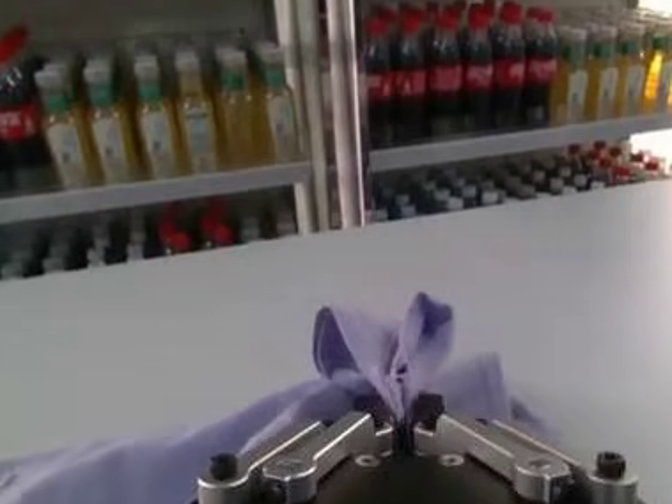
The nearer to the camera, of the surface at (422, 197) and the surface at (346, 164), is the surface at (346, 164).
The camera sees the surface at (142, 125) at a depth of 1004 mm.
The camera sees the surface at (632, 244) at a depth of 515 mm.
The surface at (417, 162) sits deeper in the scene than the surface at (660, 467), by 857 mm.
